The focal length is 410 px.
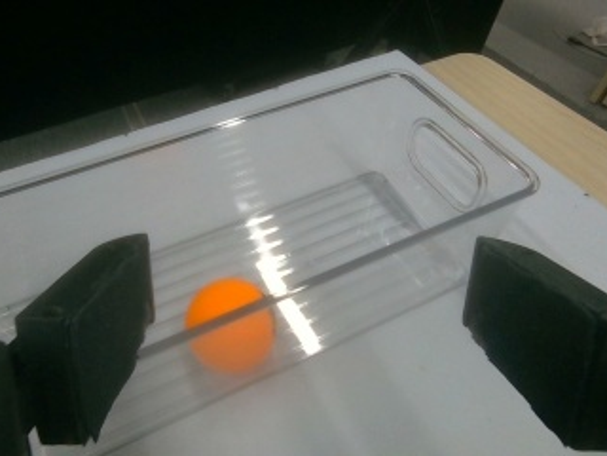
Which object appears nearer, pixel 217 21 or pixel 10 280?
pixel 10 280

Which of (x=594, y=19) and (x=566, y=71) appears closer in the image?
(x=566, y=71)

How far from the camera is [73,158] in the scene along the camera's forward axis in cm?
27.8

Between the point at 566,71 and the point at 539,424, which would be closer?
the point at 539,424

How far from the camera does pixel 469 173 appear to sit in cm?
20.9

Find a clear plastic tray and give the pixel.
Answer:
(477,152)

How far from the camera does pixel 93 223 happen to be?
196mm

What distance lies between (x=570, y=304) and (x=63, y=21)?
1.117 metres

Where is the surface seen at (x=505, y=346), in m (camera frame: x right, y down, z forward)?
(0.042, 0.025, 0.088)

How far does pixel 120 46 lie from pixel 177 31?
0.497ft

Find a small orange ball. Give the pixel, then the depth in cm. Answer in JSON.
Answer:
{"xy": [234, 327], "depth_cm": 13.6}

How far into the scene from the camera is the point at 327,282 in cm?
14.2

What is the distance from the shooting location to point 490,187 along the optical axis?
19.8 cm

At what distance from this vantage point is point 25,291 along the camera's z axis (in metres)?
0.207

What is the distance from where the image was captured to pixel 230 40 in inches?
45.80

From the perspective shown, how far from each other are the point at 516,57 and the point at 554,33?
279 millimetres

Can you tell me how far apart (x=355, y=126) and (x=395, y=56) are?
17.3 cm

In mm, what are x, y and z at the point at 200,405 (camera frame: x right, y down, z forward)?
(-47, 80, 183)

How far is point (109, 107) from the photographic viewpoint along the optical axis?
1.159 m
